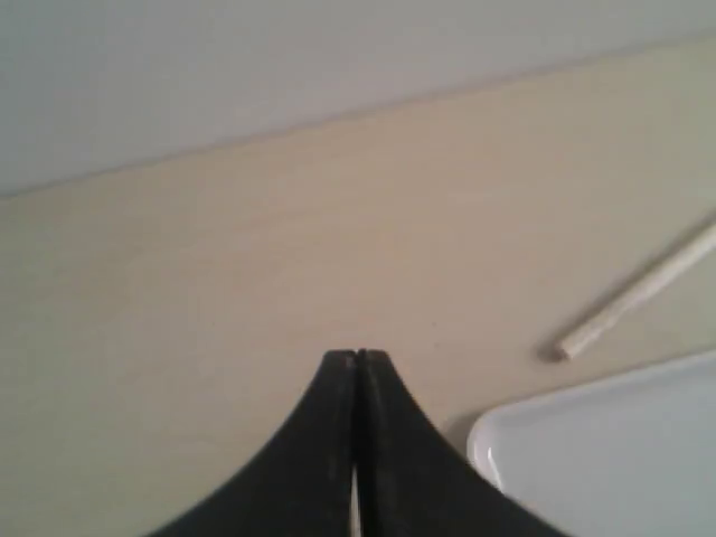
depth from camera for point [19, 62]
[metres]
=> 0.405m
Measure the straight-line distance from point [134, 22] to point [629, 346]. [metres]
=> 0.418m
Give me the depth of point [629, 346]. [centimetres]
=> 39.5cm
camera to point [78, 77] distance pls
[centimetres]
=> 42.7cm
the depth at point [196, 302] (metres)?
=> 0.462m
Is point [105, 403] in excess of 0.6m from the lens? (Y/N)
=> N
